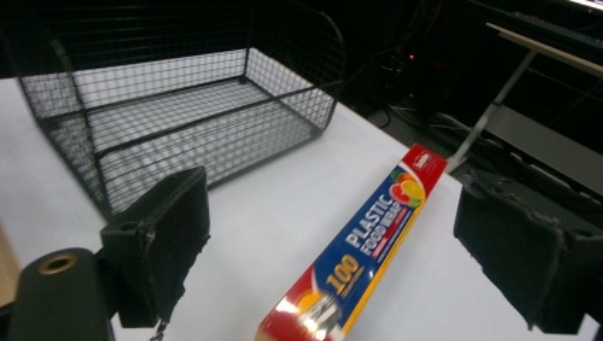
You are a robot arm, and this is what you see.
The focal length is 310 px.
<question>Calculate the distance from the basket seen at column 177, row 107 to the box seen at column 370, row 242. Give it in cm. Number only.</question>
<answer>34.4</answer>
<question>Need to know the nearer one: the basket seen at column 177, row 107 or the box seen at column 370, row 242.</question>
<answer>box</answer>
<question>Taking the spot at column 334, row 300 as the reference, how far behind it is the spot at column 455, row 168 in depth? Give it in cm. Number only.</question>
<answer>140.9</answer>
